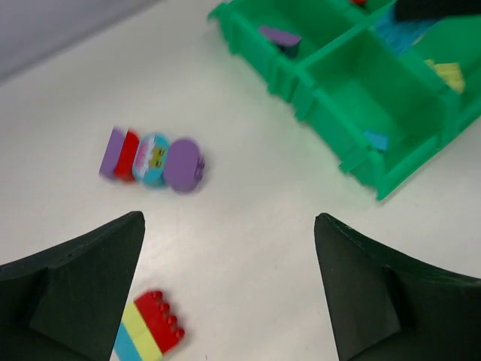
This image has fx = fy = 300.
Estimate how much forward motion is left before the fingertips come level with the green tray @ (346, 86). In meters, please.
0.287 m from the fingertips.
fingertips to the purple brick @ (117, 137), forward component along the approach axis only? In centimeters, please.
Roughly 19.3 cm ahead of the tips.
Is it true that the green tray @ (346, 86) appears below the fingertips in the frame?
No.
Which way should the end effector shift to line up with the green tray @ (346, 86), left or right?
Looks like right.
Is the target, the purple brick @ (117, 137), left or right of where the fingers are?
Left, I think.
